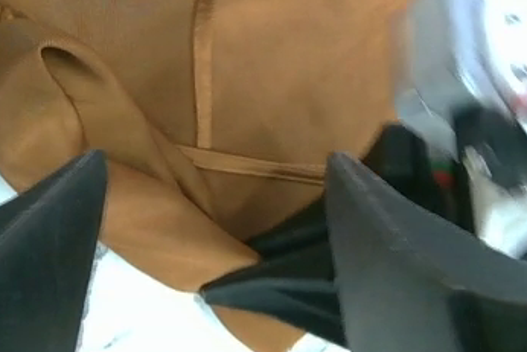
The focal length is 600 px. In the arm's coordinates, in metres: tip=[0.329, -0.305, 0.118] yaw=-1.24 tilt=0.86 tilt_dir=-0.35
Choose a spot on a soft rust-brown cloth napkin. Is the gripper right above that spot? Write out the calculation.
Soft rust-brown cloth napkin: pixel (191, 25)
Going straight down, the gripper lands at: (95, 100)
Offset right in the image ≈ 0.051 m
Offset up in the image ≈ 0.019 m
Image right, in the arm's axes = (cos(yaw), sin(yaw)) = (cos(-1.24), sin(-1.24)) = (0.325, -0.946)
Image up, in the arm's axes = (-sin(yaw), cos(yaw)) = (0.946, 0.325)
Move = offset right × image right + offset up × image up = 0.051 × (0.325, -0.946) + 0.019 × (0.946, 0.325) = (0.035, -0.042) m
New position = tip + move = (0.329, -0.305) + (0.035, -0.042) = (0.364, -0.347) m
Distance to move = √(0.035² + (-0.042)²) = 0.055 m
Lined up (within 0.02 m)? 0.055 ≥ 0.02, so no
